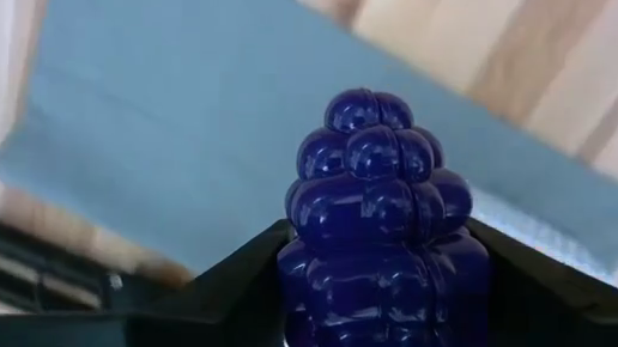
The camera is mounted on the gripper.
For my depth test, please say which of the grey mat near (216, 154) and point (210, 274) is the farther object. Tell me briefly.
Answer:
That's the grey mat near (216, 154).
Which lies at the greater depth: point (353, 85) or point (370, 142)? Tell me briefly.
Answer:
Point (353, 85) is the farther one.
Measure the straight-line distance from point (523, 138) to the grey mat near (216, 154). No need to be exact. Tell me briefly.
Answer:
About 0.22 m apart.
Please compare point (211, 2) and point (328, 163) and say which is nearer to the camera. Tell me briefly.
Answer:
Closer: point (328, 163)
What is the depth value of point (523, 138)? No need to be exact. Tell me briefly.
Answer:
It's roughly 0.26 m from the lens.
